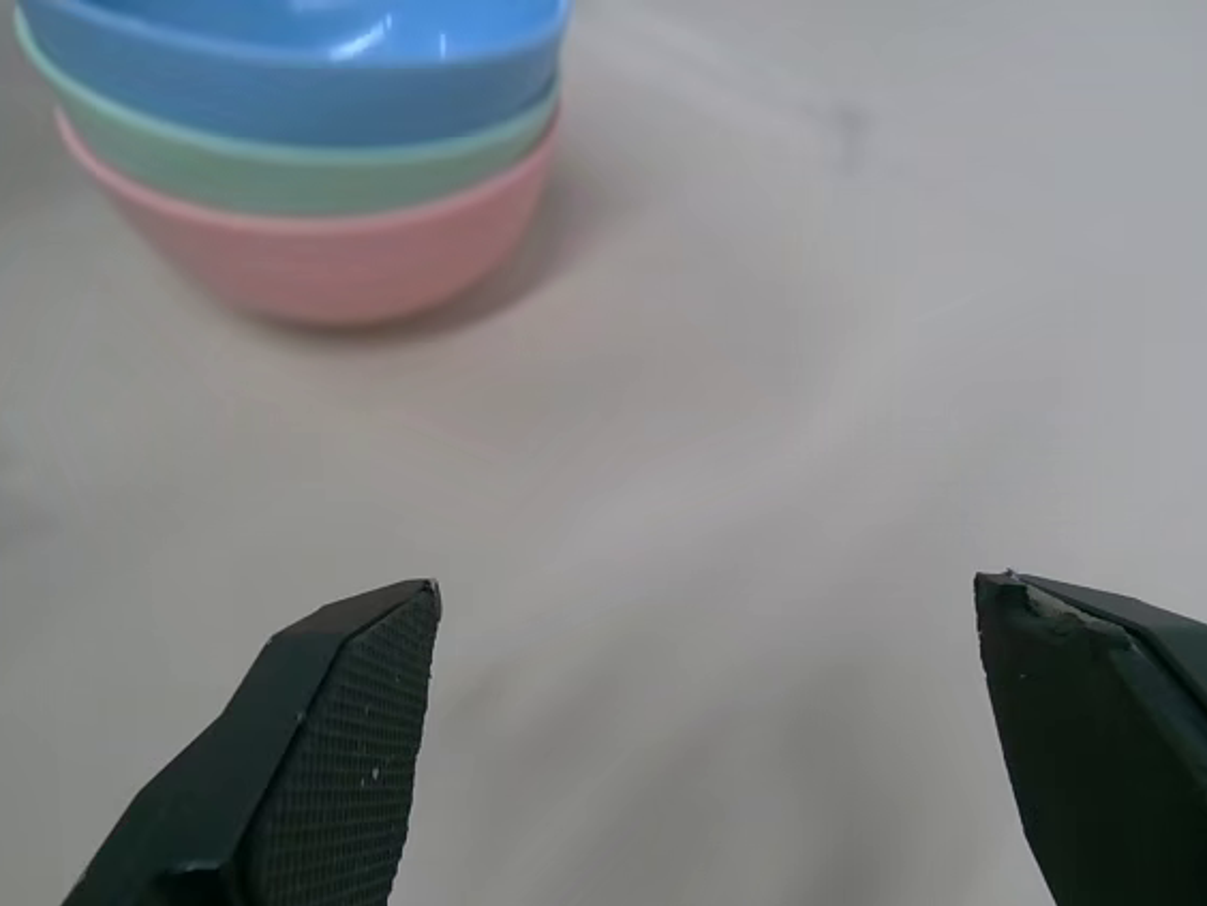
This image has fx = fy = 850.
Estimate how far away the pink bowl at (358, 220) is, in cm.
22.0
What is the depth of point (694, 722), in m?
0.189
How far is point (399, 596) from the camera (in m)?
0.093
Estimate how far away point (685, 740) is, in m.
0.186
